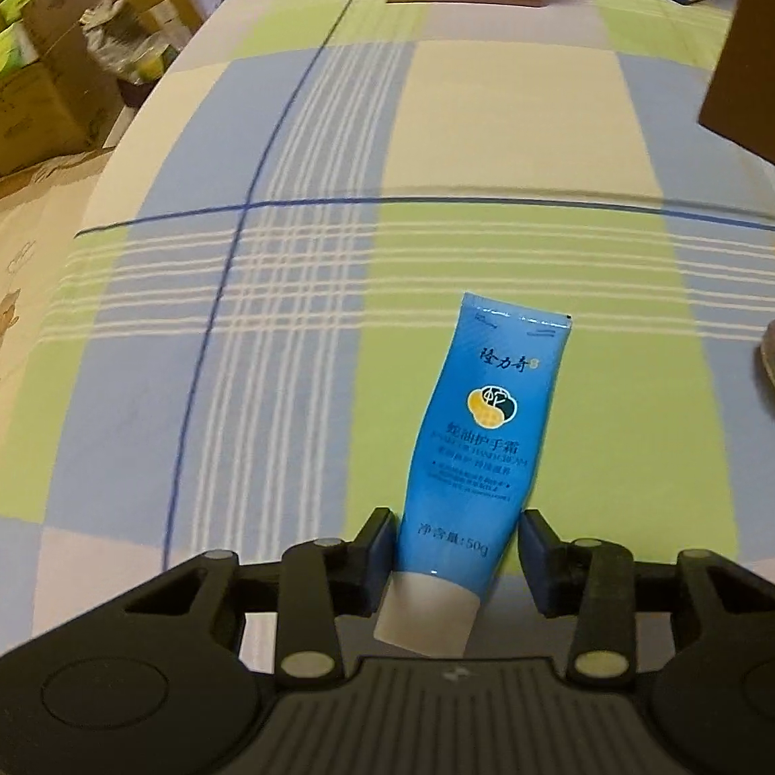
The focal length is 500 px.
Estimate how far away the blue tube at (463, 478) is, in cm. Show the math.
True size ≈ 4.0 cm
Edges: (409, 465), (529, 494)
Size in pixels = √((529 - 409)² + (494 - 465)²) = 123 px
Distance from the camera = focal length × true size / size in pixels = 500 × 4.0 / 123 = 16.3 cm
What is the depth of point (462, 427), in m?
0.16
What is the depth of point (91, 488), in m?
0.17
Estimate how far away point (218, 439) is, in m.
0.18
